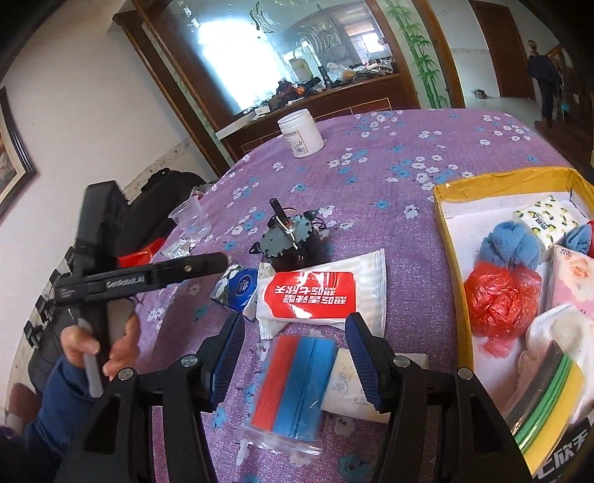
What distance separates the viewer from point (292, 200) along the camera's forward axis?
0.38m

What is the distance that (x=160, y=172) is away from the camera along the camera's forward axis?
135.0cm

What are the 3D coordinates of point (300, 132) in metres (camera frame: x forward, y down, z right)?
(0.477, -0.288, 0.018)

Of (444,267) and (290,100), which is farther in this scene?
(290,100)

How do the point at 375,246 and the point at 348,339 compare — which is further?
the point at 375,246

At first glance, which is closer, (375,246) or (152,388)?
(152,388)

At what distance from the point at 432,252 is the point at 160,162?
6.044 feet

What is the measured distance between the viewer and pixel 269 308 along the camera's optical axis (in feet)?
0.61

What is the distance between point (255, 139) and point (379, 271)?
1.39 metres

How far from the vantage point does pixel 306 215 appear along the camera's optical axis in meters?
0.23

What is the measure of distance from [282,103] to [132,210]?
1101 mm

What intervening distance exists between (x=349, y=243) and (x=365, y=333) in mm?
163

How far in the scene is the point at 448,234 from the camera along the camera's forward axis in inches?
5.73

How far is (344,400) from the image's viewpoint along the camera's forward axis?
4.81 inches

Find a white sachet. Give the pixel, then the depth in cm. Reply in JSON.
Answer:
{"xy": [349, 386], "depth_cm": 12.7}

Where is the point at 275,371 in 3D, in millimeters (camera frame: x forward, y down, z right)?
(160, 89, -14)

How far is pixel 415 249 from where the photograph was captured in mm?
200

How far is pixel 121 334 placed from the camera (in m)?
0.15

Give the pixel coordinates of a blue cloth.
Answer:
[509,245]

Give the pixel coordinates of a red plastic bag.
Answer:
(501, 297)
